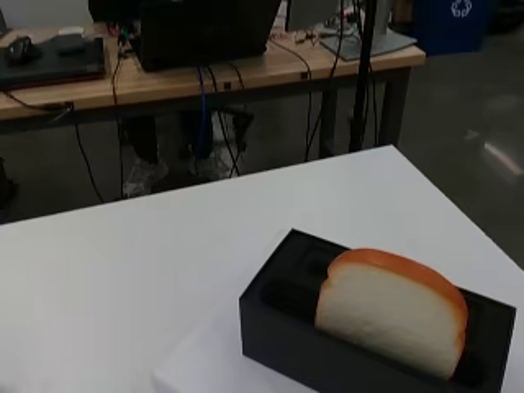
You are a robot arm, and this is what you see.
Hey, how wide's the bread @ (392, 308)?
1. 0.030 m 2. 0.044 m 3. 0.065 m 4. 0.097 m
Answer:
4.
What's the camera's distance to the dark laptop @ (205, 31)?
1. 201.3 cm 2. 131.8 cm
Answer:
2.
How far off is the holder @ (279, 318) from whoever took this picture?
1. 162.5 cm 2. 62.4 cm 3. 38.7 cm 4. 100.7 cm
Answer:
3.
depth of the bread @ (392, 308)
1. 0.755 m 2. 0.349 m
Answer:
2.
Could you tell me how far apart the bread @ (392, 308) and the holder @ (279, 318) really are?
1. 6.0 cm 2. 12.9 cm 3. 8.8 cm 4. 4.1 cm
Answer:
3.
